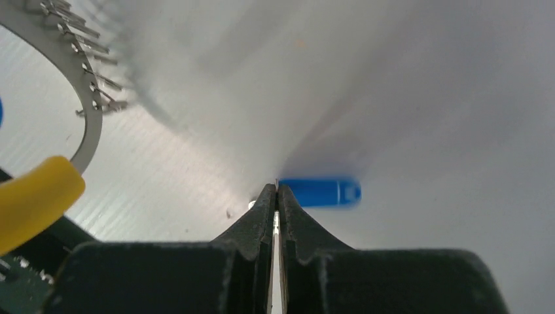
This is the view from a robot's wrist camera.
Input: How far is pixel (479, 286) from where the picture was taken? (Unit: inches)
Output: 1.2 inches.
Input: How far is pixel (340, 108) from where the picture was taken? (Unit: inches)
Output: 5.9 inches.
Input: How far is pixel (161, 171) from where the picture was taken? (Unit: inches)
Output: 6.1 inches.
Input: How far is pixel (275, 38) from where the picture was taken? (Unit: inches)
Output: 5.4 inches.
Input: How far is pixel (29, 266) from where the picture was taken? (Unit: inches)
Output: 6.7 inches.
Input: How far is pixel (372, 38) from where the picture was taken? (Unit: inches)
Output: 5.5 inches.
